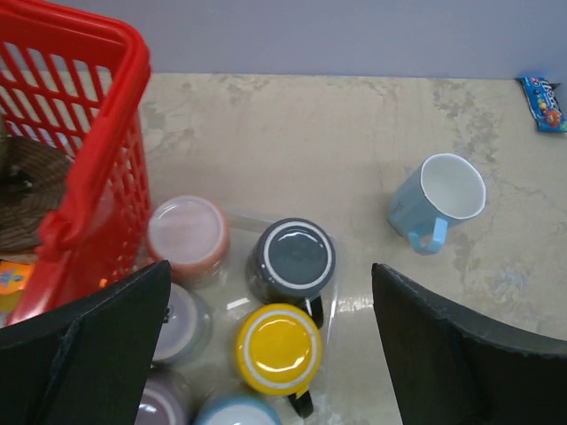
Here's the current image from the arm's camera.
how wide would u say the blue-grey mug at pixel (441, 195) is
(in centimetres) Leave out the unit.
7.4
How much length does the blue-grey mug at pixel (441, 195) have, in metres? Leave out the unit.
0.119
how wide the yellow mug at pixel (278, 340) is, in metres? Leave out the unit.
0.078
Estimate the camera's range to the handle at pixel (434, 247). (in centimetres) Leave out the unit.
37.9
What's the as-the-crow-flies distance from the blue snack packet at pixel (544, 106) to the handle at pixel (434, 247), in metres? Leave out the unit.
0.431
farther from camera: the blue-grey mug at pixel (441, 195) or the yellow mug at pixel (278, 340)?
blue-grey mug
